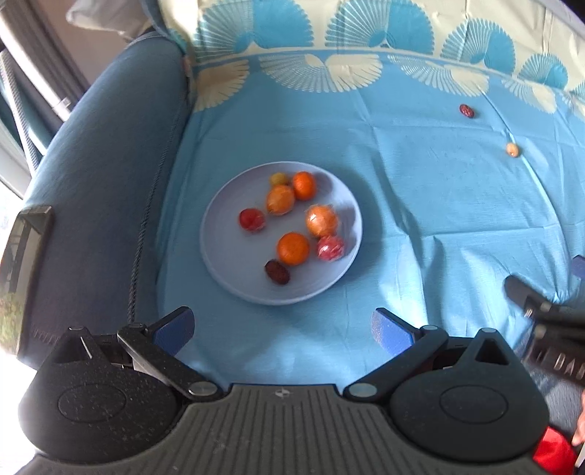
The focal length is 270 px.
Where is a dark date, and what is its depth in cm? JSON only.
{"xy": [277, 271], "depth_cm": 30.0}
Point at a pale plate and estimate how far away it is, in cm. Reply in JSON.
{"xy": [227, 263], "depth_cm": 31.6}
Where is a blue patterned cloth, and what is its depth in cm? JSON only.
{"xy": [402, 219], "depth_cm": 32.5}
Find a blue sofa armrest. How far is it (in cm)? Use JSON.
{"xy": [99, 183], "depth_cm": 26.4}
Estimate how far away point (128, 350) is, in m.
0.077
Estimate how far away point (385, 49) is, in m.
0.480
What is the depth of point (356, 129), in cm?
41.0
